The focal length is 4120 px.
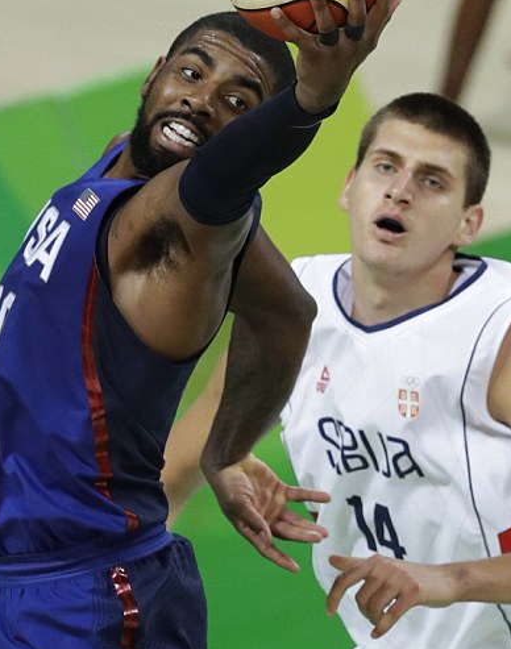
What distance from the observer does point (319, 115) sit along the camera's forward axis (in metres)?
5.52

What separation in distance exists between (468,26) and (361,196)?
11.6m

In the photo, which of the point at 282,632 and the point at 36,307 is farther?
the point at 282,632

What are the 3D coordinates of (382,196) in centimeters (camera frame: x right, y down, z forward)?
(24, -24, 771)

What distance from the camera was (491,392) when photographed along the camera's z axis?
721 centimetres

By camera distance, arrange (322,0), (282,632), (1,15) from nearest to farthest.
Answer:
(322,0) → (282,632) → (1,15)

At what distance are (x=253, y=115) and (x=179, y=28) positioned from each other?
17.6 metres

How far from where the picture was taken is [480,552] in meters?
7.38

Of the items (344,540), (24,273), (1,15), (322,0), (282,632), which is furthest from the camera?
(1,15)

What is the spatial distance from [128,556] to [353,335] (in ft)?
4.24

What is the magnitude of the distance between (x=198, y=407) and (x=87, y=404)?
1.57 metres

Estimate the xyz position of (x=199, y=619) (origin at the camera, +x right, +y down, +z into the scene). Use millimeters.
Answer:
(-91, 481, 6724)

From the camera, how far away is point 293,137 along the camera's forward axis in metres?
5.54

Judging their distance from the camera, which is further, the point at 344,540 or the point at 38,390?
the point at 344,540

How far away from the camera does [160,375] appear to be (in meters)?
6.31

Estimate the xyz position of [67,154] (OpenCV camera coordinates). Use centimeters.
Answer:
(-64, -58, 1404)

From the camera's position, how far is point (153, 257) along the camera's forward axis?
6.13 m

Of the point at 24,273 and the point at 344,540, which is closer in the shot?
the point at 24,273

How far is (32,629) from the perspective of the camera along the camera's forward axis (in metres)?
6.40

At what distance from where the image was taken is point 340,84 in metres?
5.46

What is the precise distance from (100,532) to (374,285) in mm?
1434

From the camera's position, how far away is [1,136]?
1388cm

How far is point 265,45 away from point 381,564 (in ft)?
2.76
